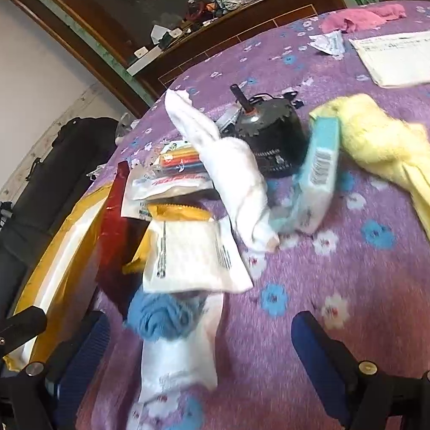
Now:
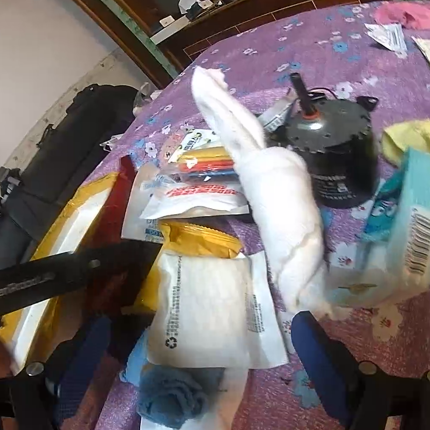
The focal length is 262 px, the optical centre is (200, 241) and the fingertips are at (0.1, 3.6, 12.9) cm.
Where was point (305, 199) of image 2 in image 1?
[249, 167]
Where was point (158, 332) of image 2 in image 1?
[151, 268]
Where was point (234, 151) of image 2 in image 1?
[198, 145]
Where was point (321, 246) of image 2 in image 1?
[264, 196]
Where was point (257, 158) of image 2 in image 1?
[213, 146]
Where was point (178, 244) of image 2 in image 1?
[163, 216]
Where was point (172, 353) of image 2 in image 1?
[163, 281]
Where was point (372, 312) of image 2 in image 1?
[312, 238]
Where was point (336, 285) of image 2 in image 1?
[276, 217]
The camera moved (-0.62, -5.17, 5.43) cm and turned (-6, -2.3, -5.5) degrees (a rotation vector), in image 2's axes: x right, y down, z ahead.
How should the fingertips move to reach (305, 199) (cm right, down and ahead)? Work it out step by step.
Match in image 1: (249, 167)
Lens distortion: small
Without the rotation = (249, 167) rotated by (6, 2.3, 5.5) degrees = (270, 141)
Parallax in y = 141 - 199 = -58 px
Pixels from centre = 141 - 241 = -100 px
Depth = (focal length * move down - pixels from centre * move ahead) / parallax = (262 * (-5.17) - (-100) * 5.43) / (-58) = (-1354.54 - (-543)) / (-58) = -811.54 / (-58) = 14.0 cm
Right of the camera ≈ 6.0 cm
Down from the camera ≈ -2.4 cm
Offset = (right, down, depth) - fingertips = (6.0, -2.4, 14.0) - (0.1, 3.6, 12.9) = (5.9, -6.0, 1.1) cm
Between the fingers? no
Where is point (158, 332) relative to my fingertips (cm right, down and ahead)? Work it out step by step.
Match in image 1: (151, 268)
Lens distortion: small
Without the rotation = (151, 268) rotated by (6, 2.3, 5.5) degrees = (161, 236)
Parallax in y = 236 - 332 = -96 px
Pixels from centre = 236 - 241 = -5 px
Depth = (focal length * move down - pixels from centre * move ahead) / parallax = (262 * (-5.17) - (-5) * 5.43) / (-96) = (-1354.54 - (-27.15)) / (-96) = -1327.39 / (-96) = 13.8 cm
Right of the camera ≈ -2.4 cm
Down from the camera ≈ 5.1 cm
Offset = (right, down, depth) - fingertips = (-2.4, 5.1, 13.8) - (0.1, 3.6, 12.9) = (-2.5, 1.5, 0.9) cm
Between the fingers? maybe
